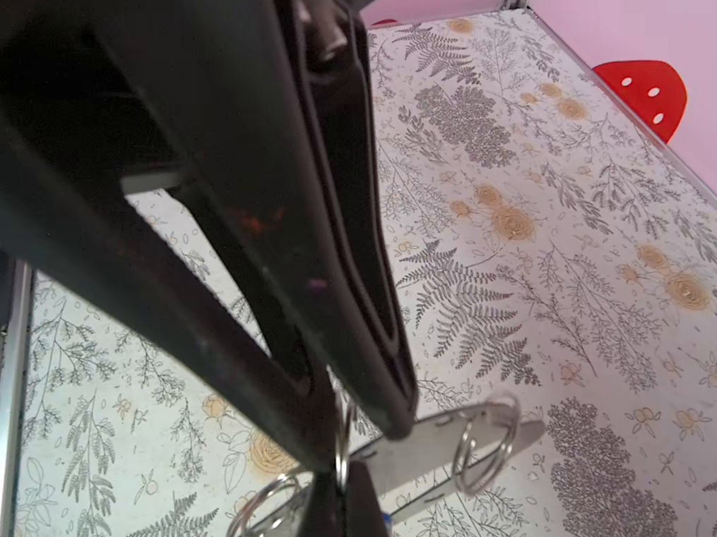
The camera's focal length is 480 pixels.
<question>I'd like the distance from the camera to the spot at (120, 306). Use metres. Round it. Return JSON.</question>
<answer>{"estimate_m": 0.07}</answer>
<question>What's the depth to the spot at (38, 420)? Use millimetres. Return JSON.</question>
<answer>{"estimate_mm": 370}</answer>
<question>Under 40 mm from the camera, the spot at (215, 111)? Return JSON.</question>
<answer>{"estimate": false}</answer>
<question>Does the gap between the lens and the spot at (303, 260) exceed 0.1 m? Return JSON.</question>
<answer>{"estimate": false}</answer>
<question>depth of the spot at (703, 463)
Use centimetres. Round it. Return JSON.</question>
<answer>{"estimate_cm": 40}</answer>
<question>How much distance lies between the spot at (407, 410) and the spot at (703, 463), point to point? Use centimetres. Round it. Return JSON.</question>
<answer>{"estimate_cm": 41}</answer>
